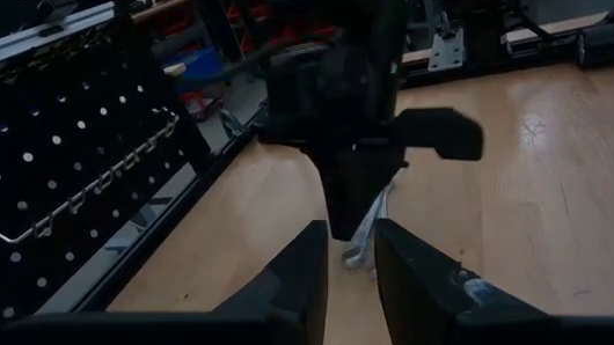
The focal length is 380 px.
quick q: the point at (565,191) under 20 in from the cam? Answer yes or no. Yes.
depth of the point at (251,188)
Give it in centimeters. ~48.7 cm.
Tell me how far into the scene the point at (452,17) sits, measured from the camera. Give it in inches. ~20.9 in.
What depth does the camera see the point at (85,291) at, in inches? ~14.8 in.
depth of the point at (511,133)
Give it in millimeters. ~403 mm.
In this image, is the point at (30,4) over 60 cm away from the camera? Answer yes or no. No.
